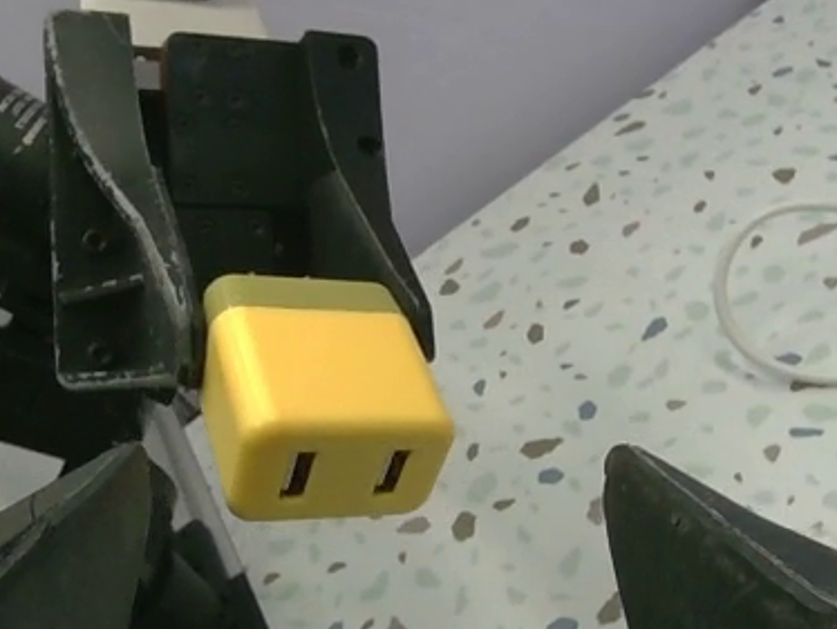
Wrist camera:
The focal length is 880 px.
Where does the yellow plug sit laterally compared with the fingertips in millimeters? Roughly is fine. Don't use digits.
Nine millimetres to the left

